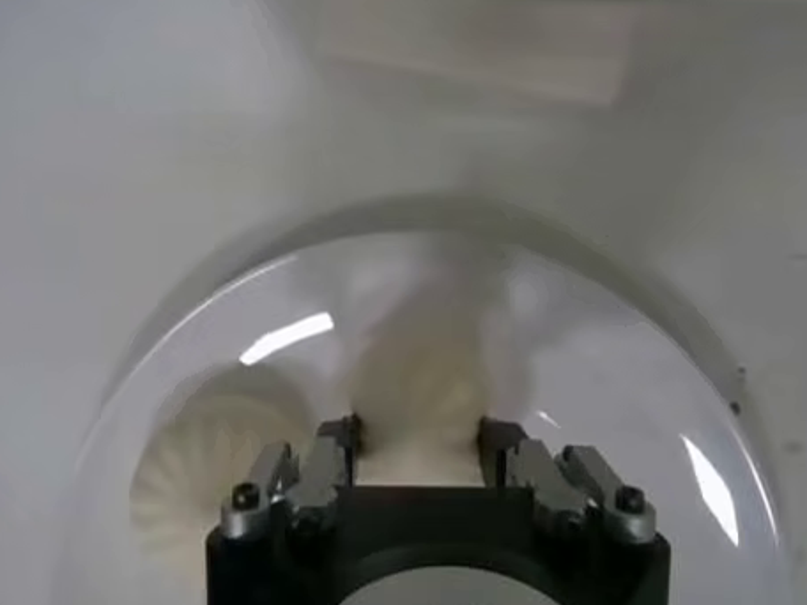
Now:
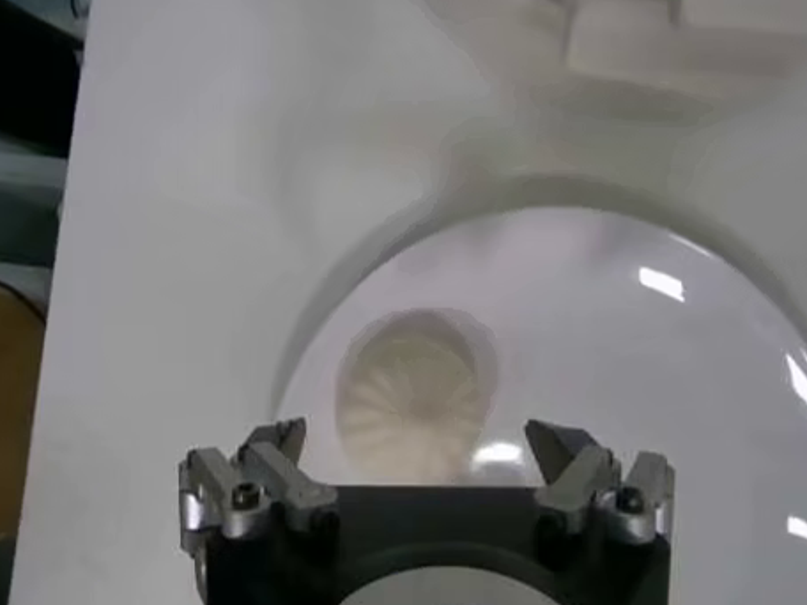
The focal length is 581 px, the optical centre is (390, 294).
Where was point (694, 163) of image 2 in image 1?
[593, 171]
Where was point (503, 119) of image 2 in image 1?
[358, 122]
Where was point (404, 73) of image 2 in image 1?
[238, 70]
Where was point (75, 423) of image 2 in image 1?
out of view
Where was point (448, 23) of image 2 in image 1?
[291, 8]
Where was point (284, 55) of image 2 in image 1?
[95, 52]
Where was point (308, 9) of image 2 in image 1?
out of view
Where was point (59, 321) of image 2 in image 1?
out of view
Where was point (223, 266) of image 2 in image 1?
[24, 309]
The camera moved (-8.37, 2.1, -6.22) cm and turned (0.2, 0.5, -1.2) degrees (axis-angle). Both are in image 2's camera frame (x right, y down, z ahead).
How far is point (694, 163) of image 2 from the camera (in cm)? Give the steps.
Same point in image 1: (593, 171)
Lens distortion: small
With the camera's turn undone = (593, 171) rotated by (-0.2, -0.5, 1.2) degrees = (590, 178)
Disparity in x = 590 - 694 = -104 px
Pixels from centre = 590 - 390 = 200 px
Depth = (focal length × move right - pixels from centre × move ahead) / disparity = (581 × (-8.37) - 200 × (-6.22)) / (-104) = (-4862.97 - (-1244)) / (-104) = -3618.97 / (-104) = 34.8 cm
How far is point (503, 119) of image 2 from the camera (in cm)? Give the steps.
Same point in image 1: (358, 122)
Lens distortion: small
With the camera's turn undone = (358, 122) rotated by (-0.2, -0.5, 1.2) degrees = (357, 123)
Disparity in x = 357 - 503 = -146 px
Pixels from centre = 357 - 390 = -33 px
Depth = (focal length × move right - pixels from centre × move ahead) / disparity = (581 × (-8.37) - (-33) × (-6.22)) / (-146) = (-4862.97 - 205.26) / (-146) = -5068.23 / (-146) = 34.7 cm
